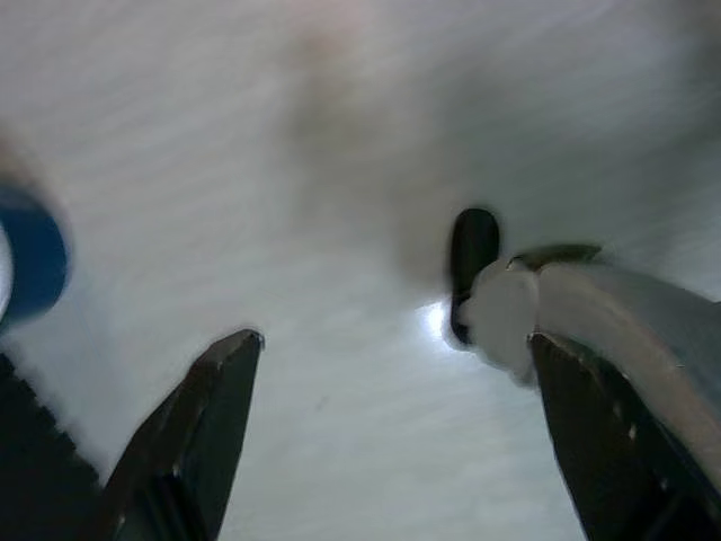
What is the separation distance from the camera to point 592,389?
0.274ft

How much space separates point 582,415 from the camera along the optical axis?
8.7 cm

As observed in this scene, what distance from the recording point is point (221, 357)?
8.8cm

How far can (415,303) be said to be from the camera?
1.952ft

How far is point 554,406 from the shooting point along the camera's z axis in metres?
0.101

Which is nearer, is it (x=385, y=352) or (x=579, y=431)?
(x=579, y=431)

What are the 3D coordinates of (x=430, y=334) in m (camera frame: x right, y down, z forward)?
(0.086, 0.085, 0.599)

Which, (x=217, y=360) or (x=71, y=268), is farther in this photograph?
(x=71, y=268)

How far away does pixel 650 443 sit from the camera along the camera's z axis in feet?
0.229

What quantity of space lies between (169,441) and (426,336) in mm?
545

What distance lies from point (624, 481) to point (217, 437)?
6.8 cm

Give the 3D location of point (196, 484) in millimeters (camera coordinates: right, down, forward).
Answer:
(-26, 34, 72)

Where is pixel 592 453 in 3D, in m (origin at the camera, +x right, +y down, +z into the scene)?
(0.041, 0.034, 0.083)

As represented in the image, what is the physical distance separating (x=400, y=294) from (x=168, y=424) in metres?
0.528

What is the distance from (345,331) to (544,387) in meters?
0.507

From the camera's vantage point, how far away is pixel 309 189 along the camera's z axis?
0.581 m

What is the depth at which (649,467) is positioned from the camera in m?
0.067

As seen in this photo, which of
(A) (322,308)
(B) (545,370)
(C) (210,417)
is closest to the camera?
(C) (210,417)

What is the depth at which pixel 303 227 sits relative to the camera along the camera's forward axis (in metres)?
0.589

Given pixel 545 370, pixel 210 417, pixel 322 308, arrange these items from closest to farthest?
pixel 210 417
pixel 545 370
pixel 322 308
